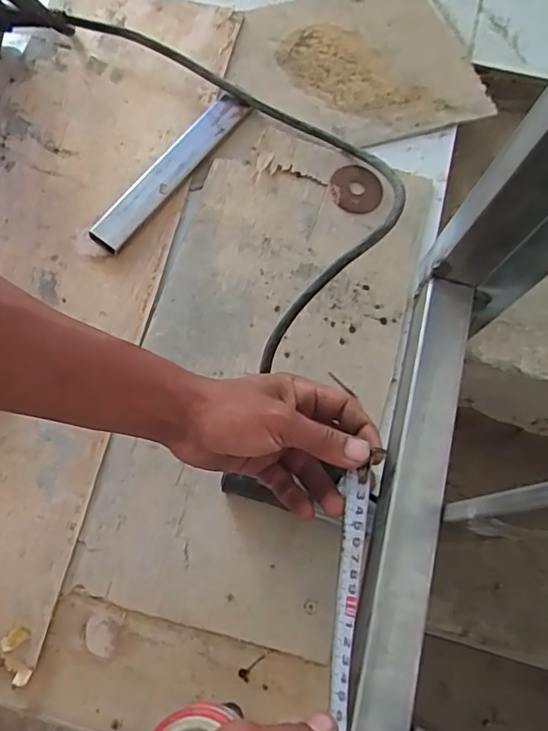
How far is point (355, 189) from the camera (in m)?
0.561
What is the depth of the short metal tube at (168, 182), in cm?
56.8
